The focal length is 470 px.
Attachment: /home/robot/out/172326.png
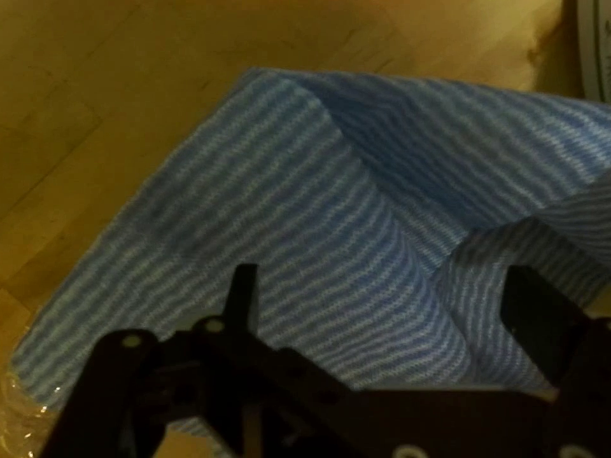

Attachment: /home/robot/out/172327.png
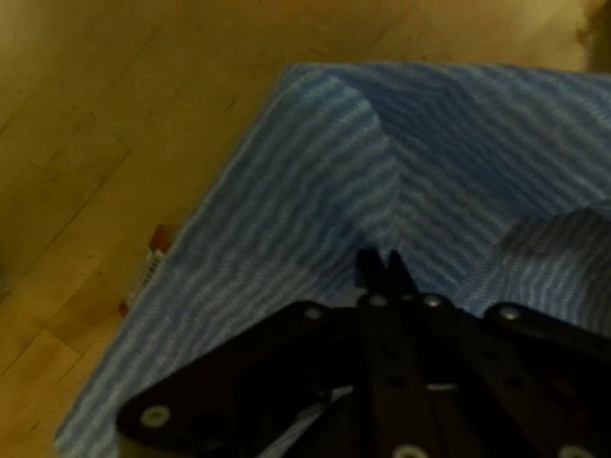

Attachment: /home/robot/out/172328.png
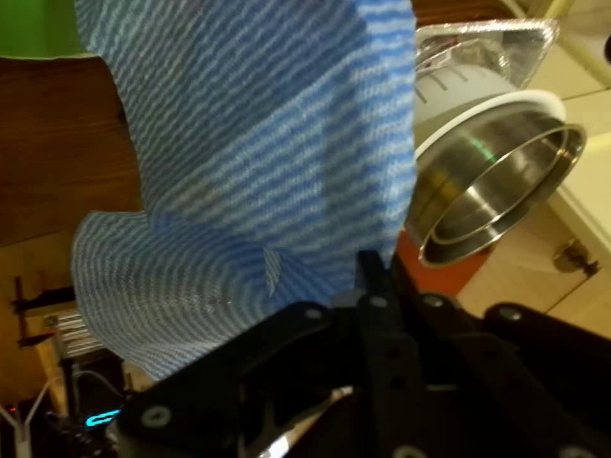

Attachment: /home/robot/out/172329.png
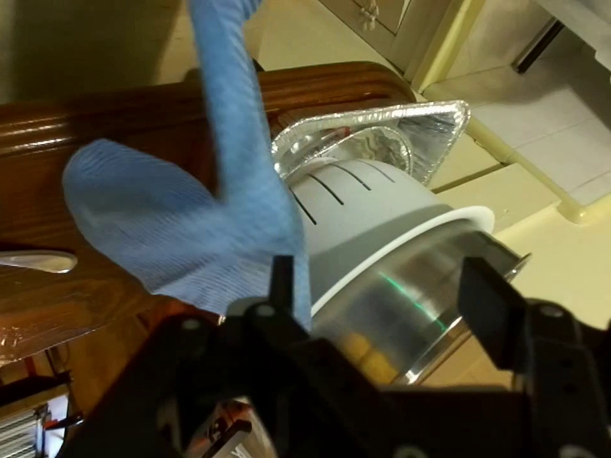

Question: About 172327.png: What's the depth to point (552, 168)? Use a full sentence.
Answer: Point (552, 168) lies at roughly 158 mm from the camera.

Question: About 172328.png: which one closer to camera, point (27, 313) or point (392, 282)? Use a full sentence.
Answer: Of point (27, 313) and point (392, 282), the shallower in depth is point (392, 282).

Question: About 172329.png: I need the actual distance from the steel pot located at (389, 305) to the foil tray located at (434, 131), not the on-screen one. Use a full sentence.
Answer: A string stretched from the steel pot located at (389, 305) to the foil tray located at (434, 131) would measure 216 mm.

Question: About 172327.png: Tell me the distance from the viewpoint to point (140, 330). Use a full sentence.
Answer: From the lens, point (140, 330) is about 161 mm away.

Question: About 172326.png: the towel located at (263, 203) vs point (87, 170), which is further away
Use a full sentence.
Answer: Measured from the camera, the farther of the towel located at (263, 203) and point (87, 170) is point (87, 170).

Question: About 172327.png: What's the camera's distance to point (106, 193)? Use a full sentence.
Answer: Point (106, 193) lies at roughly 217 mm from the camera.

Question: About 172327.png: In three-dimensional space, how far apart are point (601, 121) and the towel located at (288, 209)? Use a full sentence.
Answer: Point (601, 121) and the towel located at (288, 209) sit about 103 mm from each other.

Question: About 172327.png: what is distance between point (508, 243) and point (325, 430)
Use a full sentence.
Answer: The real-world distance between point (508, 243) and point (325, 430) is approximately 164 mm.

